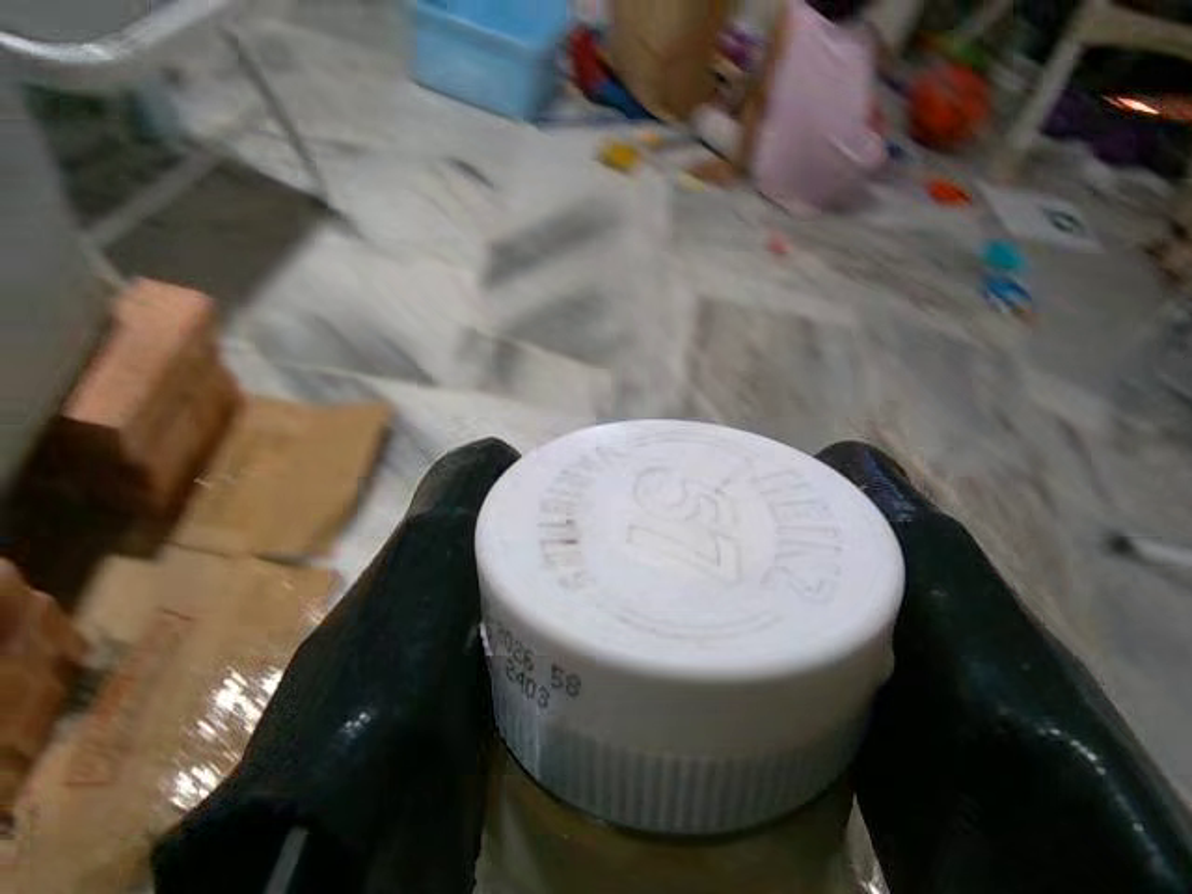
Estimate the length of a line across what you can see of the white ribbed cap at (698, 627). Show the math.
Actual size ~ 3.3 cm
Opposite edges: (483, 627), (893, 627)
Size in pixels = 893 - 483 = 410 px
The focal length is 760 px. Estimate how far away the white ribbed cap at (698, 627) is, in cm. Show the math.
Distance from the camera = focal length * actual size / size in pixels = 760 * 3.3 / 410 = 6.1 cm
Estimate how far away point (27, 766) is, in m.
0.691
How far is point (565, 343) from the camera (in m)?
1.150
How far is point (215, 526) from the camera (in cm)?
86.9
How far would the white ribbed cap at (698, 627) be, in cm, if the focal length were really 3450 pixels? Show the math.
Distance from the camera = focal length * actual size / size in pixels = 3450 * 3.3 / 410 = 27.8 cm
